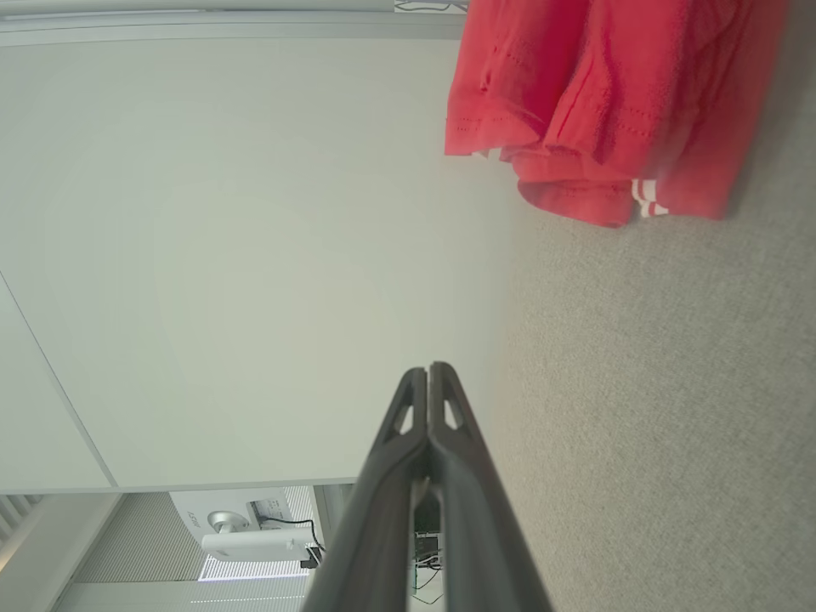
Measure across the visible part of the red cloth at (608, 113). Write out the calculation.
Real size ≈ 14.5 cm
Opposite edges: (449, 113), (758, 113)
Size in pixels = 758 − 449 = 309 px
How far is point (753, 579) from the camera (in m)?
0.151
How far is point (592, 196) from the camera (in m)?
0.225
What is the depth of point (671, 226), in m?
0.187
